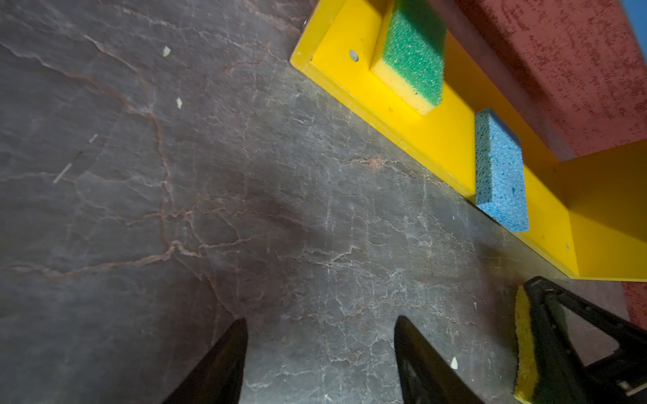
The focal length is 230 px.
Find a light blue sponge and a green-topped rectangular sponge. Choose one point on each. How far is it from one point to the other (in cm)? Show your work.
Light blue sponge: pixel (499, 159), depth ≈ 25.3 cm
Green-topped rectangular sponge: pixel (407, 65), depth ≈ 18.9 cm
Gap across the image ≈ 14.1 cm
Depth gap = 25.3 − 18.9 = 6.4 cm
Distance = √(gap across the image² + depth gap²) = √(14.1² + 6.4²) = 15.5 cm
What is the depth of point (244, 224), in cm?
12.8
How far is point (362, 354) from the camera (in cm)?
14.8
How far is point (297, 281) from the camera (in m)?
0.137
